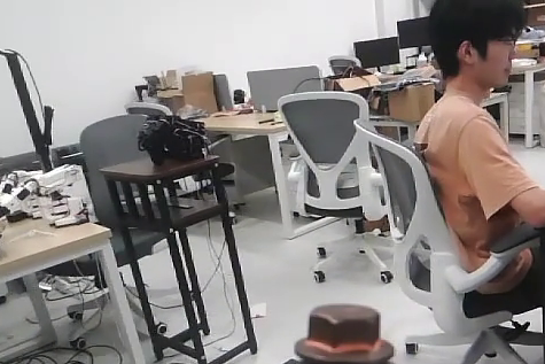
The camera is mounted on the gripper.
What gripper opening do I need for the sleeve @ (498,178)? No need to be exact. I'd estimate 12 cm.
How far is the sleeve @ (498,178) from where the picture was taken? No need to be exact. I'd estimate 135 cm.
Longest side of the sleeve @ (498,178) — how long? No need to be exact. It comes to about 21 cm.
